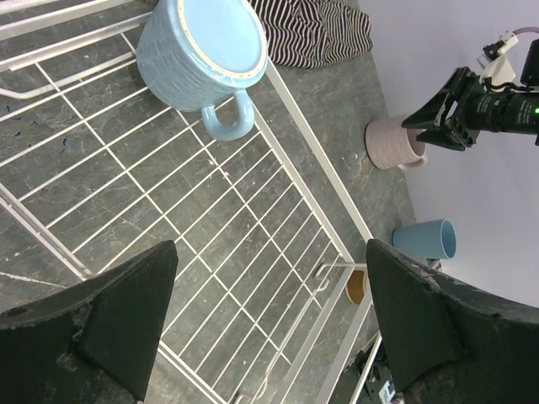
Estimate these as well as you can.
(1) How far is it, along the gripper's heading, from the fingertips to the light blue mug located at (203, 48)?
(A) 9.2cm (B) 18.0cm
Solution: B
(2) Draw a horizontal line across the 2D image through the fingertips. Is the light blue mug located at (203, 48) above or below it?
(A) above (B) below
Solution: A
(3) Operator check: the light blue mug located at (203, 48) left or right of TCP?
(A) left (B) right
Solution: A
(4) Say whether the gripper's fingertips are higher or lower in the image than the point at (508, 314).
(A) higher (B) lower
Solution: A
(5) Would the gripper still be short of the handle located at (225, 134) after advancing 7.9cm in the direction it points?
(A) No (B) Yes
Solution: B
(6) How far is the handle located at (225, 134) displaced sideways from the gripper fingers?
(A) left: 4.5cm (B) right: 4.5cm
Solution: A
